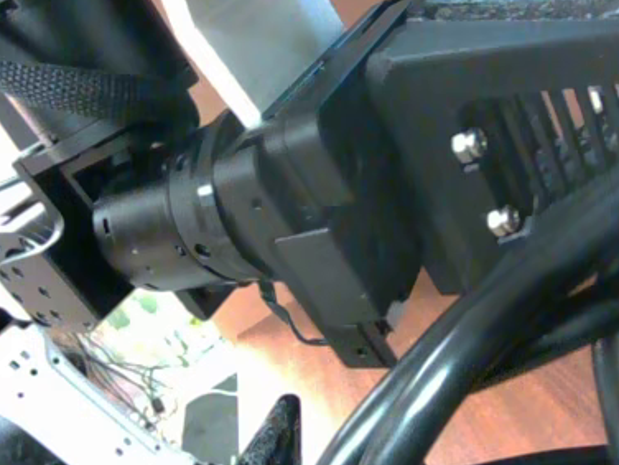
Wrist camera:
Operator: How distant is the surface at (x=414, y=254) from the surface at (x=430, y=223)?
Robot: Approx. 0.9 cm
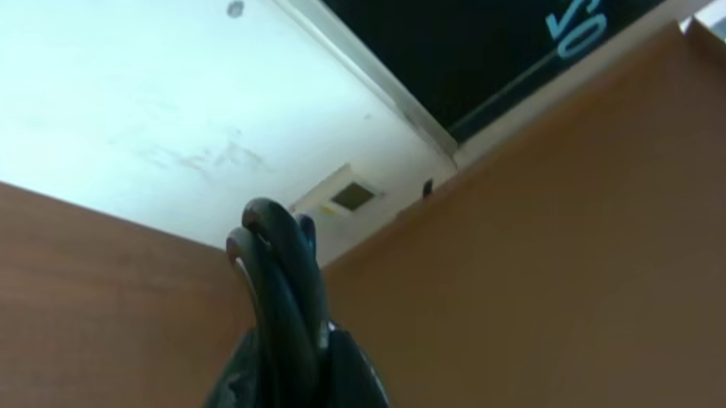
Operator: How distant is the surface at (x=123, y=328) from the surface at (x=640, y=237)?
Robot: Approx. 72.2 cm
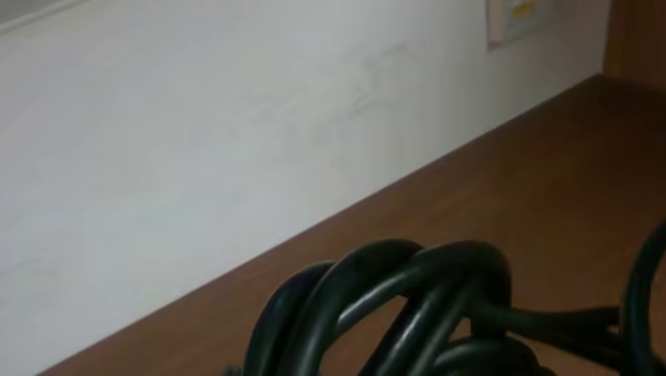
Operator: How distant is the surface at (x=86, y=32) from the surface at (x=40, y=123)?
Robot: Approx. 9.8 cm
